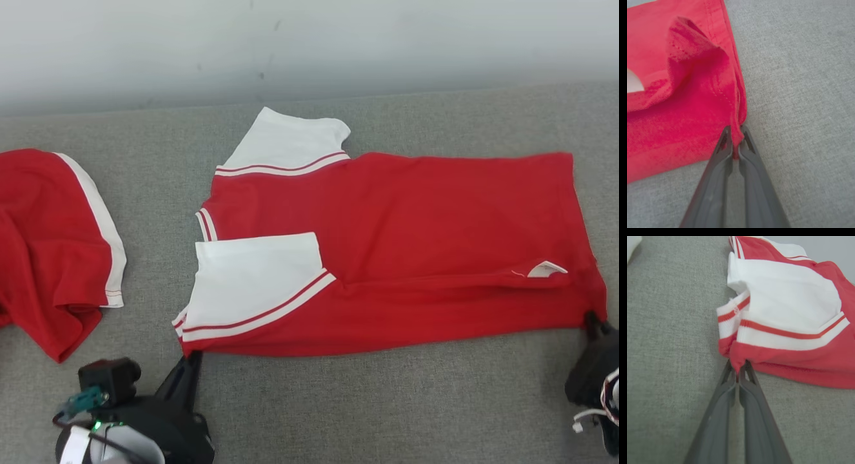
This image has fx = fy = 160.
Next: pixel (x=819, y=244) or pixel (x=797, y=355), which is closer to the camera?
pixel (x=797, y=355)
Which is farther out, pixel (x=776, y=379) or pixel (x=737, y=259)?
pixel (x=737, y=259)
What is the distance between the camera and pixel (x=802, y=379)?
12.5 cm
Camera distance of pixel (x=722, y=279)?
14.3 cm
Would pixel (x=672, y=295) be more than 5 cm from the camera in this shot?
yep
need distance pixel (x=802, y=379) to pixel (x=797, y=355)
2.9 cm
